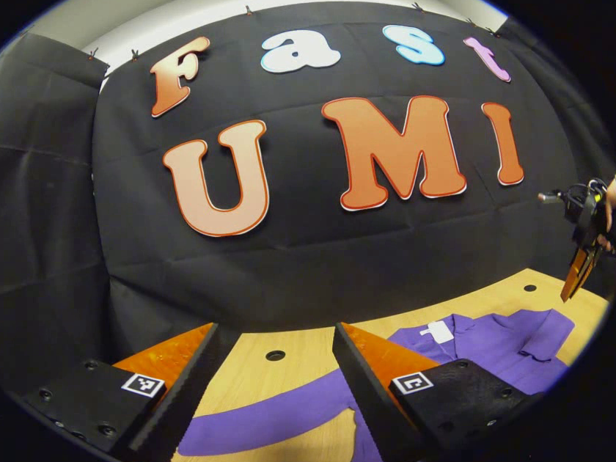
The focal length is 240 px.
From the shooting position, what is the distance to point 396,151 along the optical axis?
0.259 metres

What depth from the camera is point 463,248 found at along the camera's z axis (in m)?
0.292

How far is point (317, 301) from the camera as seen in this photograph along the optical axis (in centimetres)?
32.5

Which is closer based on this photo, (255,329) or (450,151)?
(450,151)

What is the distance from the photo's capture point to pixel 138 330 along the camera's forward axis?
0.331m

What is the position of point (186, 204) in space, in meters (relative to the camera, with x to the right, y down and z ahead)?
(-0.169, -0.043, 0.295)

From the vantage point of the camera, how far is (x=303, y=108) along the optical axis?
257mm

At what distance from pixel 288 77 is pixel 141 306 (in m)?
0.497

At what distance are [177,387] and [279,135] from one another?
0.292 metres

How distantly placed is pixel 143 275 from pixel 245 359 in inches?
9.23

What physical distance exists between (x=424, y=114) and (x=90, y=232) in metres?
0.588

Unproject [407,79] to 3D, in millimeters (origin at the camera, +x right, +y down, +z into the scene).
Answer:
(148, -231, 238)

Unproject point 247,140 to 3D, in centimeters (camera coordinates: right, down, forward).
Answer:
(-7.4, -13.1, 26.9)

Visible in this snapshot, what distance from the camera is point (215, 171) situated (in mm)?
285

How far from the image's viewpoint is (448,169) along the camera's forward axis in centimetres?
25.9

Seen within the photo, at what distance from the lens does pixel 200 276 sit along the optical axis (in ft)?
1.054

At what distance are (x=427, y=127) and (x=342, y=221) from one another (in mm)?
183

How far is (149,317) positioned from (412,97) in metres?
0.589

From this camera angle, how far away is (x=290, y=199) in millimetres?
286
